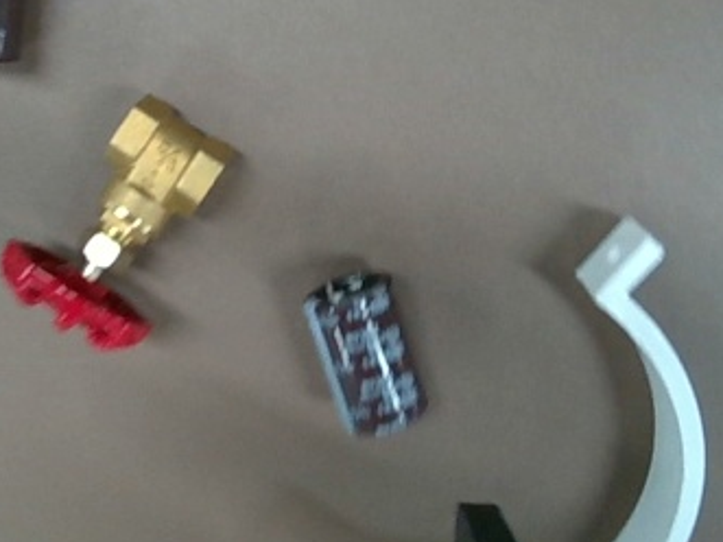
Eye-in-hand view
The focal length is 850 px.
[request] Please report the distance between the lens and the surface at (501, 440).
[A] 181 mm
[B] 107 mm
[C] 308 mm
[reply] [C] 308 mm
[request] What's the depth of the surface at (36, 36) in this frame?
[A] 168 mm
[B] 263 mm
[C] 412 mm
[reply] [B] 263 mm
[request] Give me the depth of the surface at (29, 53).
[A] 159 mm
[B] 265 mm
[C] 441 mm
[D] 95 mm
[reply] [B] 265 mm
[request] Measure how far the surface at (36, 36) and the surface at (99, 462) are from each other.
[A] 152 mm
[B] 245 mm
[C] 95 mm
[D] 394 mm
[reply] [A] 152 mm
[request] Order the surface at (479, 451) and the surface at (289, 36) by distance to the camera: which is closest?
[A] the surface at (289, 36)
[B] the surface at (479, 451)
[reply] [A] the surface at (289, 36)
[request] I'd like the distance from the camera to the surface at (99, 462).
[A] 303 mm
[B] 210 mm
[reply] [A] 303 mm
